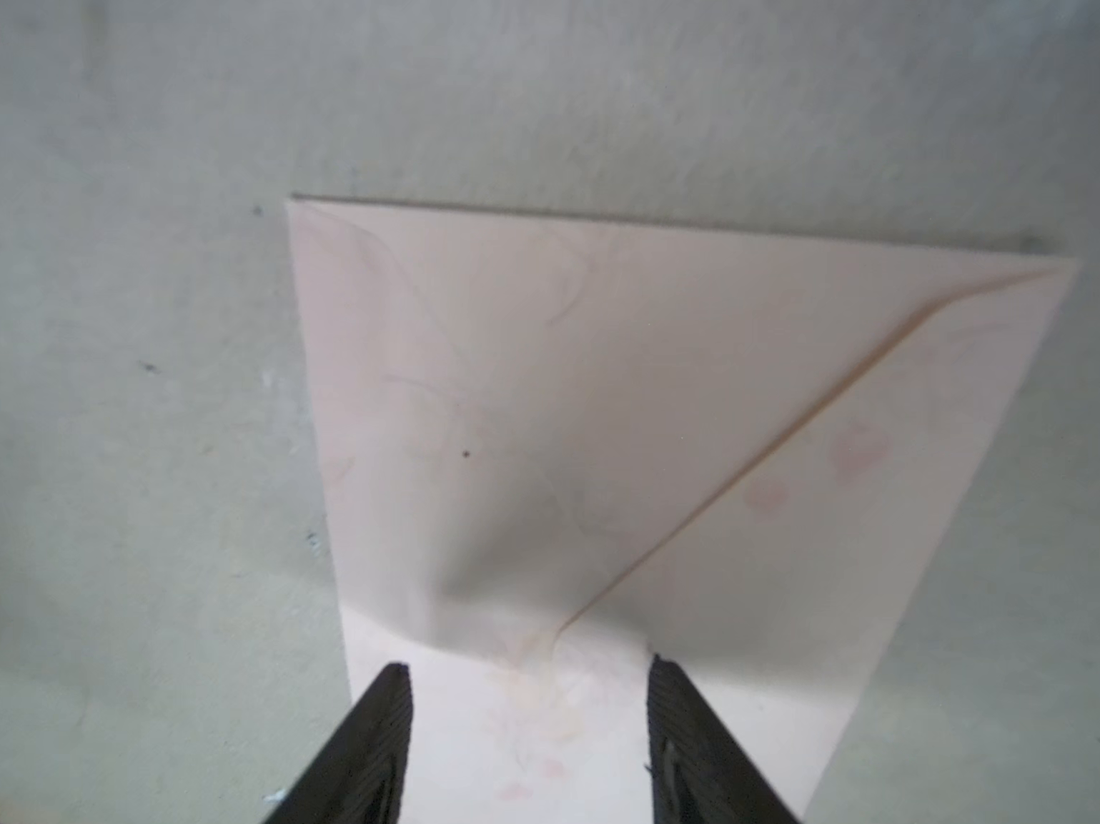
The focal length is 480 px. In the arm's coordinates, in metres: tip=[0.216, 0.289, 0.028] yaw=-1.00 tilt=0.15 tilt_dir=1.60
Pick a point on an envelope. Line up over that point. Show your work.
Envelope: at (594, 373)
Going straight down, the gripper lands at: (534, 644)
Gap right in the picture ≈ 0.011 m
Gap up in the picture ≈ 0.060 m
Picture right, in the arm's axes = (cos(yaw), sin(yaw)) = (cos(-1.00), sin(-1.00)) = (0.540, -0.841)
Picture up, in the arm's axes = (-sin(yaw), cos(yaw)) = (0.841, 0.540)
Move = gap right · picture right + gap up · picture up = 0.011 · (0.540, -0.841) + 0.060 · (0.841, 0.540) = (0.056, 0.023) m
New position = tip + move = (0.216, 0.289) + (0.056, 0.023) = (0.272, 0.312) m
Distance to move = √(0.056² + 0.023²) = 0.061 m
Already lined up (within 0.02 m)? 0.061 ≥ 0.02, so no
